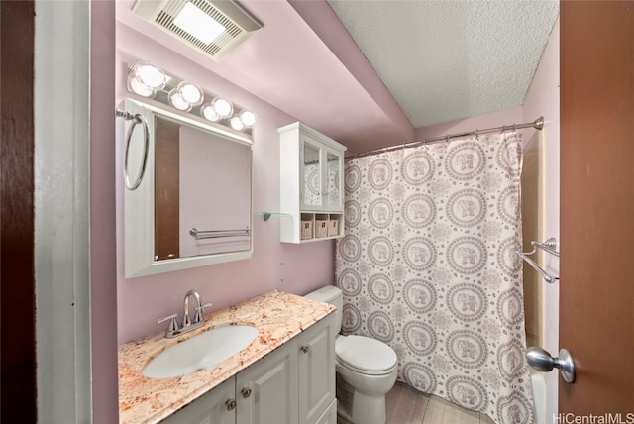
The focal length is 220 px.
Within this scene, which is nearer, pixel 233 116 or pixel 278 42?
pixel 278 42

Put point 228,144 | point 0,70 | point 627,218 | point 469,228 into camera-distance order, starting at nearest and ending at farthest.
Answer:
point 0,70 → point 627,218 → point 228,144 → point 469,228

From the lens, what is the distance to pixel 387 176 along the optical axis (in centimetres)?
189

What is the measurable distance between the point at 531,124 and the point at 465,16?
2.46ft

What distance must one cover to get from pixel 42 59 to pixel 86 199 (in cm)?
17

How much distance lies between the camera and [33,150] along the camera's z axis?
9.9 inches

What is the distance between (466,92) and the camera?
1704 millimetres

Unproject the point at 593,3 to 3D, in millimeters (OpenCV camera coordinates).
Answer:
(544, -409, 436)

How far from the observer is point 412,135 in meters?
2.38

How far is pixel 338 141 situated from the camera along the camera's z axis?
221 cm

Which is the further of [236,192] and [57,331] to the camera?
[236,192]

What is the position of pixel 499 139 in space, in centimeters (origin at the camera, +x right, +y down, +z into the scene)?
(120, -48, 146)

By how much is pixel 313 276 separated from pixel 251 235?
80 cm

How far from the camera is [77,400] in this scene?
28 centimetres

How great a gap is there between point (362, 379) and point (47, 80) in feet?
5.66

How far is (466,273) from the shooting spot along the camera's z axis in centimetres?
154

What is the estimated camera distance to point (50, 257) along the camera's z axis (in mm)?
267

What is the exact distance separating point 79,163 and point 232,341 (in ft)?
3.53

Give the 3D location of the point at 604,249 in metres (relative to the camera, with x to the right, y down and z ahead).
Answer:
(0.52, 0.07, 0.40)

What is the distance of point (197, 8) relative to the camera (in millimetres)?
865

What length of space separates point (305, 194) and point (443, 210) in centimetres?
102

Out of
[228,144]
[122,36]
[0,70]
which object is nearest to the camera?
[0,70]

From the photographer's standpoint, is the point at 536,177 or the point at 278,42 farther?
the point at 536,177
